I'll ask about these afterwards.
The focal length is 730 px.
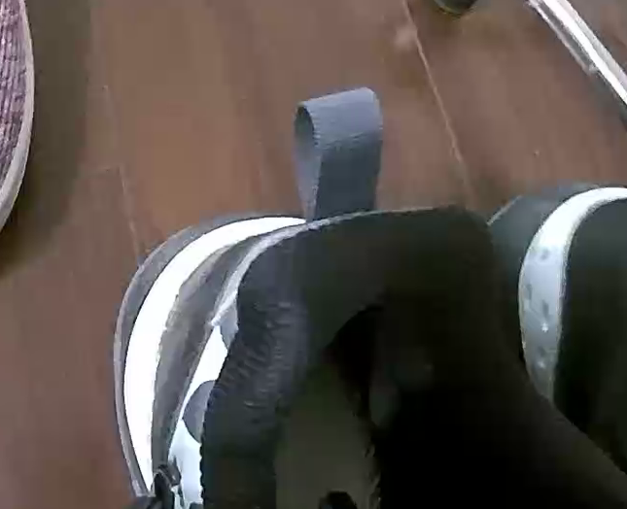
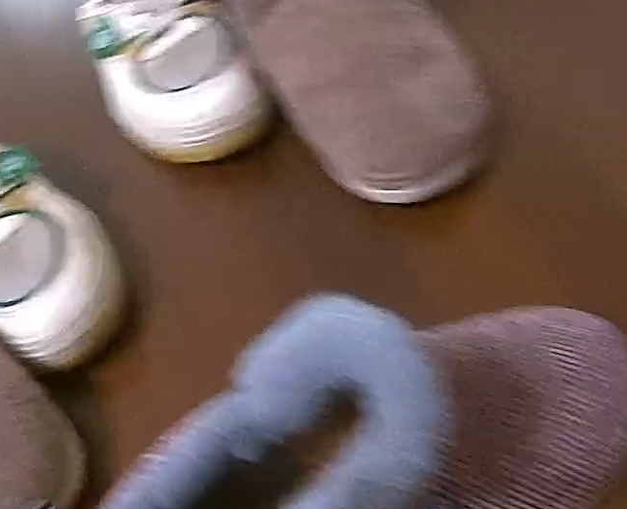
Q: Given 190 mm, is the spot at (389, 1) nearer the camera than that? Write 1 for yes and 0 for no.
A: 0
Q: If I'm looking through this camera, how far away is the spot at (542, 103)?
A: roughly 469 mm
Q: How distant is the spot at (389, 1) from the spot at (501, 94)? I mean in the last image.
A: roughly 103 mm
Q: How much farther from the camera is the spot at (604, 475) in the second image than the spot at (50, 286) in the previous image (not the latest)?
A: 45 mm
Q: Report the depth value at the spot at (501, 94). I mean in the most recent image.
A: roughly 480 mm
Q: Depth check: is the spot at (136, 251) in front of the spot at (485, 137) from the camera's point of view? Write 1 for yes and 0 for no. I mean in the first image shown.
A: 1
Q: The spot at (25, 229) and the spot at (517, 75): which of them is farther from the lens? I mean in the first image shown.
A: the spot at (517, 75)
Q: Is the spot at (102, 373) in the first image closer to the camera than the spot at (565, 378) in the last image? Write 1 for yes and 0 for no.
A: 1
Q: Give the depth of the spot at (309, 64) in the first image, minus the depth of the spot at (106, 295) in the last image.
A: -100 mm
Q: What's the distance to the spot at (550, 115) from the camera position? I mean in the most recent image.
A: roughly 461 mm
